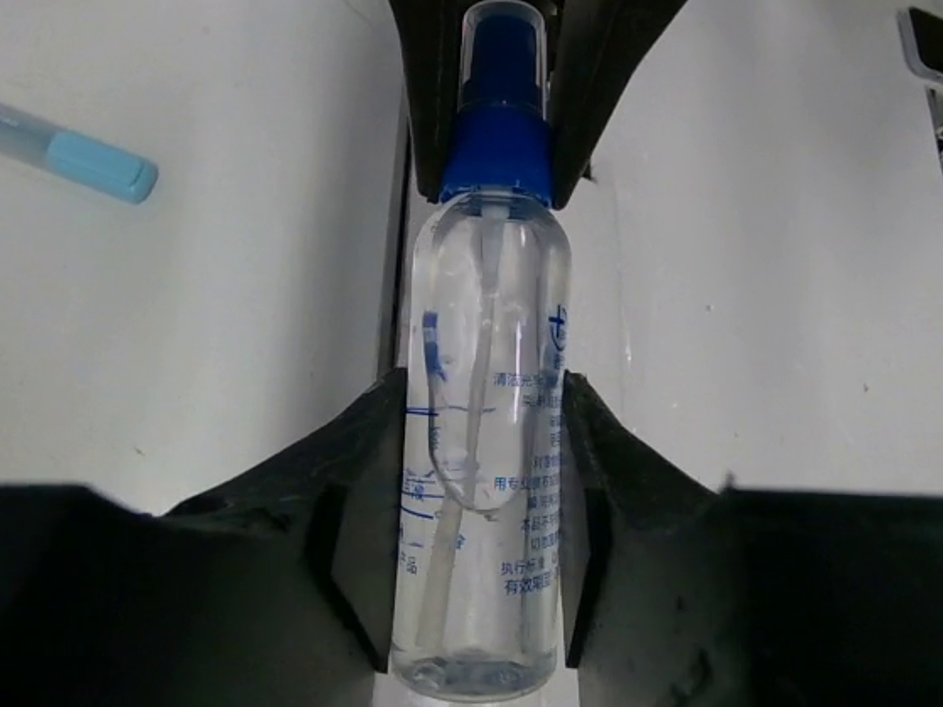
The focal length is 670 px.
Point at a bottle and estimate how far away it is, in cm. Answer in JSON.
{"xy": [478, 554], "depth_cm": 11.7}
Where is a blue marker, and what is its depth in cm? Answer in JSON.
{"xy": [0, 129], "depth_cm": 32.8}
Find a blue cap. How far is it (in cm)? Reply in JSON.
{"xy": [500, 145], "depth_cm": 12.8}
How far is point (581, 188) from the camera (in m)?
0.456
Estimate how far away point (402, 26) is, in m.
0.104
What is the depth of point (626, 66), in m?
0.109
